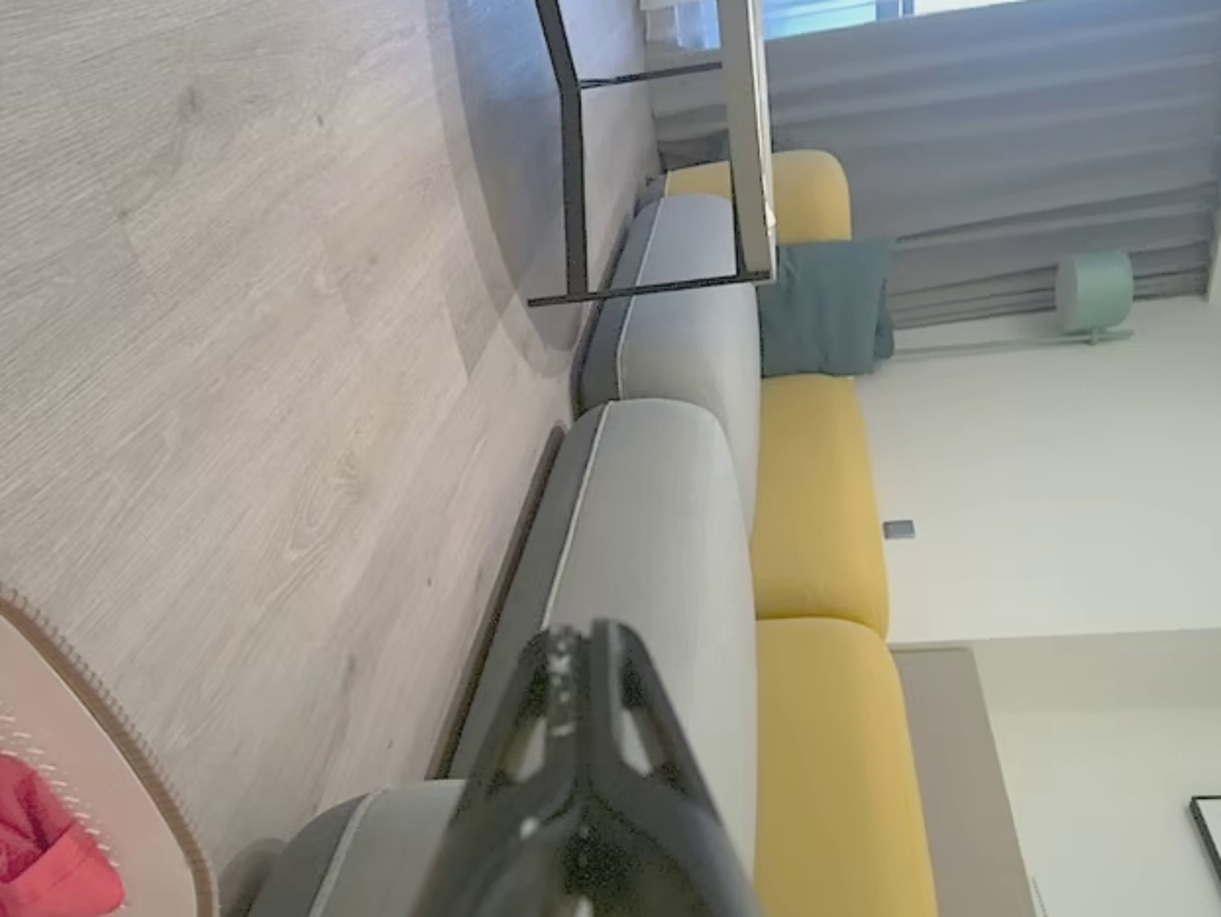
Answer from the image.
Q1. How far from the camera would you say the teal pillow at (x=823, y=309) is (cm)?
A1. 311.8 centimeters

